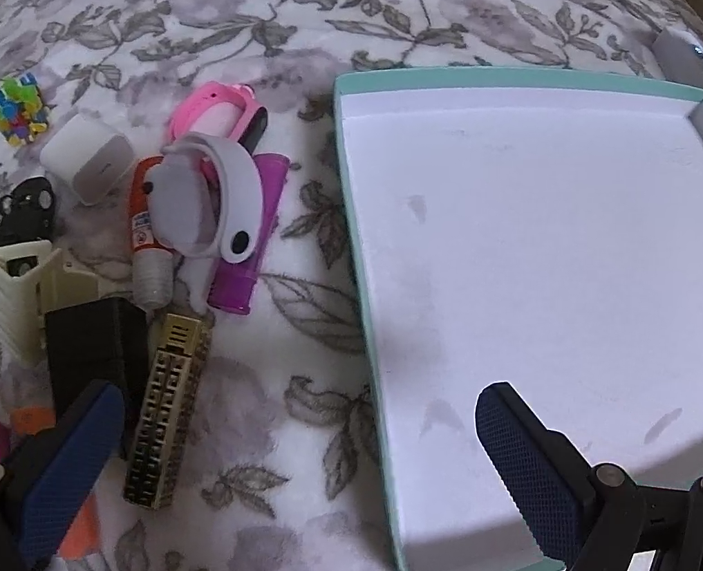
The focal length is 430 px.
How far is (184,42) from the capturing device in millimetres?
245

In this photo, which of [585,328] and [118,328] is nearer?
[118,328]

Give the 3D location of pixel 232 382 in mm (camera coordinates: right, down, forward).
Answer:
(-49, 41, 171)

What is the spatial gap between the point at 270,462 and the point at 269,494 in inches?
0.55

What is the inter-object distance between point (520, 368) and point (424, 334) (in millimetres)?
46

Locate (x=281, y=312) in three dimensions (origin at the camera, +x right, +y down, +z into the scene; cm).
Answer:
(-3.0, 1.2, 18.3)

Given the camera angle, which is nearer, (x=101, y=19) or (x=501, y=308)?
(x=501, y=308)

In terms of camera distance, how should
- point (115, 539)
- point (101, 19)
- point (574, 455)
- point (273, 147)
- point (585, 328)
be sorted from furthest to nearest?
point (101, 19)
point (273, 147)
point (585, 328)
point (115, 539)
point (574, 455)

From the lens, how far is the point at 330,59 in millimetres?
237

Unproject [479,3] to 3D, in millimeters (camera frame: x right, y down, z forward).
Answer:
(107, -214, 266)

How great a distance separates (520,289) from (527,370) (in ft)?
0.12

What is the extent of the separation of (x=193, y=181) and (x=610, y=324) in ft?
0.69

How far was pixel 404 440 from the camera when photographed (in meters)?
0.16

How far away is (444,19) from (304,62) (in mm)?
112

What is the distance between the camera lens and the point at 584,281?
187 millimetres

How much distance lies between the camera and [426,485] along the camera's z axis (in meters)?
0.16

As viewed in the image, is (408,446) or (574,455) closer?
(574,455)

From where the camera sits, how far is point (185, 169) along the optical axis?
0.18m

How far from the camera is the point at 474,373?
0.563ft

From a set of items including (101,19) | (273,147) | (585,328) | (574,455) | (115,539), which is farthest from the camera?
(101,19)

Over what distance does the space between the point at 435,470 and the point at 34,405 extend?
188 millimetres

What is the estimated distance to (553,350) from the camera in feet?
0.58

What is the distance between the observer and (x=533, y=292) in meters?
0.18
